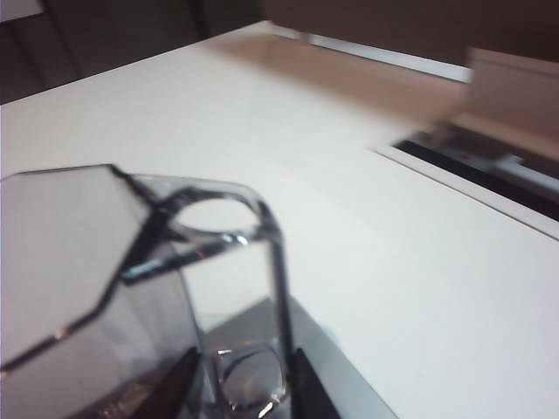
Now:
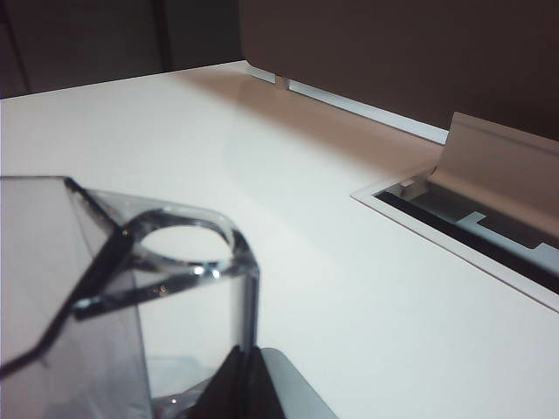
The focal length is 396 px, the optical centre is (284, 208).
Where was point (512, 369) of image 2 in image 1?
[518, 306]
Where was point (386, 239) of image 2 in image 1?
[402, 189]
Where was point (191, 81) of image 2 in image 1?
[216, 49]
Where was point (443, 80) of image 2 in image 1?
[464, 15]
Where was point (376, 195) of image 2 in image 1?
[397, 145]
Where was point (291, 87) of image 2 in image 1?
[314, 42]
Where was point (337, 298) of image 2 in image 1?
[350, 249]
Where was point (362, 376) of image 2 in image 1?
[370, 318]
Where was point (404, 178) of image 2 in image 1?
[426, 124]
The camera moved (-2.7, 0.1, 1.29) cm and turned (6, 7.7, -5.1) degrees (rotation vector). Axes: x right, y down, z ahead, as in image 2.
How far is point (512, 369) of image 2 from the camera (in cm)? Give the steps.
Same point in image 1: (518, 306)
Lens distortion: small
With the camera's turn undone = (518, 306) rotated by (-6, -7.7, 5.1) degrees = (447, 361)
Shift in x = 447 - 512 = -65 px
Pixels from centre = 447 - 284 = 163 px
Depth = (focal length * move right - pixels from centre * move ahead) / shift = (396 * (-2.7) - 163 * 1.29) / (-65) = (-1069.2 - 210.27) / (-65) = -1279.47 / (-65) = 19.7 cm
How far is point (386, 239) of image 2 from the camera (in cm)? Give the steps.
Same point in image 1: (402, 189)
Lens distortion: small
With the camera's turn undone = (402, 189) rotated by (-6, -7.7, 5.1) degrees = (345, 238)
Shift in x = 345 - 386 = -41 px
Pixels from centre = 345 - 284 = 61 px
Depth = (focal length * move right - pixels from centre * move ahead) / shift = (396 * (-2.7) - 61 * 1.29) / (-41) = (-1069.2 - 78.69) / (-41) = -1147.89 / (-41) = 28.0 cm
